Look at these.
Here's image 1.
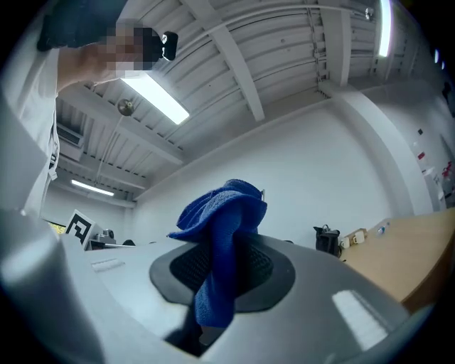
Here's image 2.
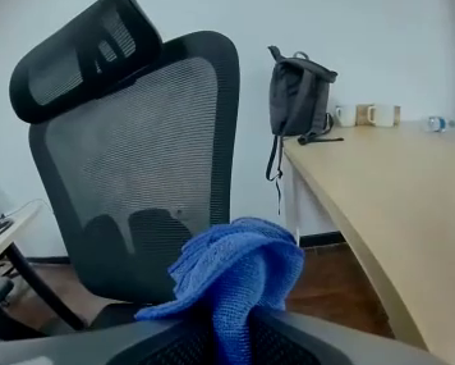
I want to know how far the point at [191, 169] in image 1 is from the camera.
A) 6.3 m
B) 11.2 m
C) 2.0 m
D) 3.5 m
C
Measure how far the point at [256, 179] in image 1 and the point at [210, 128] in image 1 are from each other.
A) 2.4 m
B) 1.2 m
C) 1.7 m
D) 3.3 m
B
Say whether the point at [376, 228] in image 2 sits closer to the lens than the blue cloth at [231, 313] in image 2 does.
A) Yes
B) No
B
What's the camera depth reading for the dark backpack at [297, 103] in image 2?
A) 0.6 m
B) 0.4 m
A
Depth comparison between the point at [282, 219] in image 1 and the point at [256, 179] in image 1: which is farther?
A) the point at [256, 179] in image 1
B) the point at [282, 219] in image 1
A
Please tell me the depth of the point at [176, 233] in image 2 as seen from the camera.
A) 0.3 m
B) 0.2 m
A
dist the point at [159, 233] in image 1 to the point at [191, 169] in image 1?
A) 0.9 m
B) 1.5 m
B
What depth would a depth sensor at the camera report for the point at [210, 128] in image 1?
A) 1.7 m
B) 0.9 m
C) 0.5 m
A
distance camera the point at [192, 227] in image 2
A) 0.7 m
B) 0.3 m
B
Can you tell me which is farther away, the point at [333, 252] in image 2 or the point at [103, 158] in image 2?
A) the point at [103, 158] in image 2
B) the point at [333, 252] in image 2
B
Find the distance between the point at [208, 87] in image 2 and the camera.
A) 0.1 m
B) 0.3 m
B
